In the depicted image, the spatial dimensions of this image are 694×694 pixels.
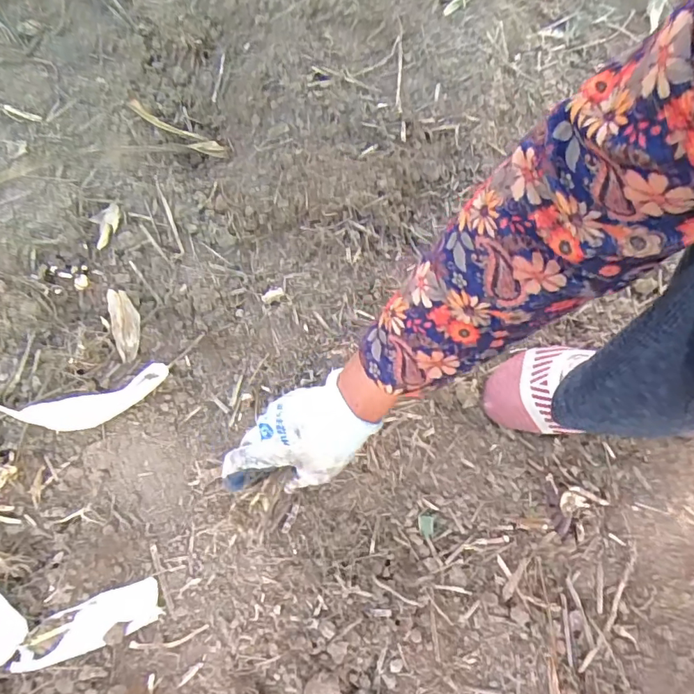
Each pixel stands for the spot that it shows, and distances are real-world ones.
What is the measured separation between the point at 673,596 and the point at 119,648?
1.626ft

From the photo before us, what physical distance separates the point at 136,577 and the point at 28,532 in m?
0.129

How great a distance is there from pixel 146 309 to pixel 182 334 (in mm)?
56

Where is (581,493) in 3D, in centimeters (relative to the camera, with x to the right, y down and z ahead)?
(22.5, 14.1, 47.2)

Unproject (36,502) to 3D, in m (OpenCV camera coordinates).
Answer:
(-0.301, 0.150, 0.478)

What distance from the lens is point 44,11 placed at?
2.421 ft

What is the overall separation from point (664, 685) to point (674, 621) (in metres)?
0.055

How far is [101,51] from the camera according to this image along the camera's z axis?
717 mm

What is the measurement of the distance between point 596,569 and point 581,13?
0.868 m

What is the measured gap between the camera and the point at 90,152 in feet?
2.086

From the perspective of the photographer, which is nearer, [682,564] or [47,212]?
[682,564]

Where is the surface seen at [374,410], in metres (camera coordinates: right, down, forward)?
(0.021, 0.048, 0.374)

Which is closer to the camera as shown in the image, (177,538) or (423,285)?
(423,285)

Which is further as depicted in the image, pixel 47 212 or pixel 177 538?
pixel 47 212

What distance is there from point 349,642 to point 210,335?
1.089 feet

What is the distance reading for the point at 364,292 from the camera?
54.5cm

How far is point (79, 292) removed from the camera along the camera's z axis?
1.843 feet

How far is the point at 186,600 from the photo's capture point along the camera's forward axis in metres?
0.429

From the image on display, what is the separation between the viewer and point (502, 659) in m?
0.426

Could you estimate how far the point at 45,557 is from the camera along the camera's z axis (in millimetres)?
469

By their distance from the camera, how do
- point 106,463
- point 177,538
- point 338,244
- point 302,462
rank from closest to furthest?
point 302,462, point 177,538, point 106,463, point 338,244

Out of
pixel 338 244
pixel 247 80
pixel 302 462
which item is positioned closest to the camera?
pixel 302 462

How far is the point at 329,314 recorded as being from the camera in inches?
21.09
